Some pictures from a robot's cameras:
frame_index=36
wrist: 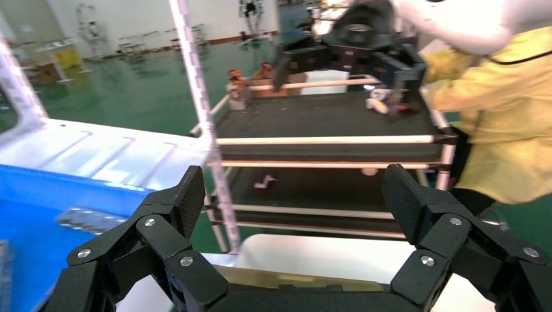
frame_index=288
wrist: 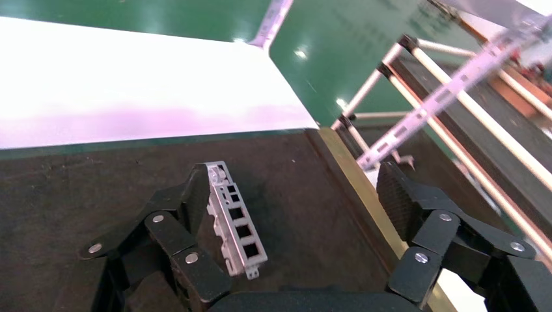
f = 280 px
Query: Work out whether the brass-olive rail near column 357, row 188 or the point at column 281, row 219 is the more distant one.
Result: the brass-olive rail near column 357, row 188
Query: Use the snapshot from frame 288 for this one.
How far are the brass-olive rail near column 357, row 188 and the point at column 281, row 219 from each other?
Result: 0.14 m
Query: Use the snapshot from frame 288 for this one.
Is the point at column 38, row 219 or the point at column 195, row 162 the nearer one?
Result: the point at column 38, row 219
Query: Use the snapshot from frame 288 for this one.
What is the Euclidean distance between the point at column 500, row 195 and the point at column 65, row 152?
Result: 0.95 m
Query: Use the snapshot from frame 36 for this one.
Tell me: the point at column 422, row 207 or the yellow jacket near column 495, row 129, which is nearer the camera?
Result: the point at column 422, row 207
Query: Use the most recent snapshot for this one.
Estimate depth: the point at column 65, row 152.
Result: 0.28 m
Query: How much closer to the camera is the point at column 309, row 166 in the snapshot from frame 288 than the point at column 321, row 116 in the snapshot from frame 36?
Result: 0.98 m
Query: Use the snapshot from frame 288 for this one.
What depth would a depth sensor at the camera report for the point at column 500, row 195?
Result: 0.76 m
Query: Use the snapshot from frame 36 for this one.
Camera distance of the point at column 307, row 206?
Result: 1.37 m
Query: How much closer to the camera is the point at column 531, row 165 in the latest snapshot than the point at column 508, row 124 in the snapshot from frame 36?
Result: 0.33 m
